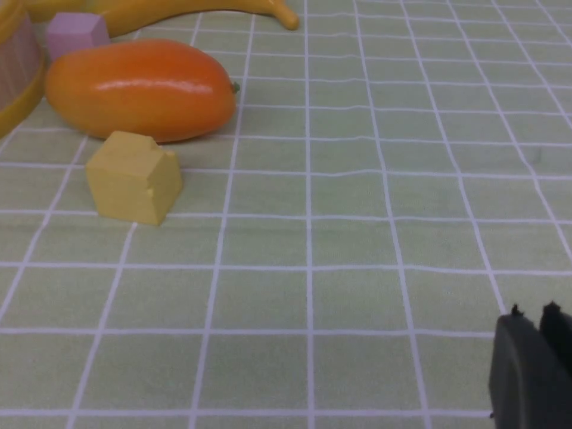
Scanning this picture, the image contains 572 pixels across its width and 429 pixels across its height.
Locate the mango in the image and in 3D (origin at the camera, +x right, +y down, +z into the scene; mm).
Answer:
[142, 89], at (-86, -76, 335)

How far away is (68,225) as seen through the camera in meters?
0.312

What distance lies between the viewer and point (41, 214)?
0.317 meters

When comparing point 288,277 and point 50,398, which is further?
point 288,277

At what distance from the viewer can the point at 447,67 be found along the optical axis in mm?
441

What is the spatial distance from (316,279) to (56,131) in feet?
0.690

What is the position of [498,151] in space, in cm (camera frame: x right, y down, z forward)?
(14.5, -4.3, 36.3)

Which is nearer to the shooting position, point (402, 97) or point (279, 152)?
point (279, 152)

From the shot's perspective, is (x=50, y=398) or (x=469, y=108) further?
(x=469, y=108)

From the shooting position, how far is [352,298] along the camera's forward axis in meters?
0.275

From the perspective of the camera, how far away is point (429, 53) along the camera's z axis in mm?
458

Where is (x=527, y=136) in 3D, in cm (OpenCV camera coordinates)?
(17.1, -5.5, 37.4)

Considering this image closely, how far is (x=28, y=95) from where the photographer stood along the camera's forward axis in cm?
38.5

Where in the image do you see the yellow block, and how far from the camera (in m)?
[133,179], 0.290 m

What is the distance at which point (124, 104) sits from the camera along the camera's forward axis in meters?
0.335

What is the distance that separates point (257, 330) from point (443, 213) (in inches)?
5.31

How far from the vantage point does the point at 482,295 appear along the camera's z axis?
0.276 m

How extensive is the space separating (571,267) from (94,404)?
0.820 ft

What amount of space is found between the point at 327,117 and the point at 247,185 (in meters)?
0.091

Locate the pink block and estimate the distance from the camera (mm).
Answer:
(74, 33), 400 mm

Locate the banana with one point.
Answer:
(196, 8)
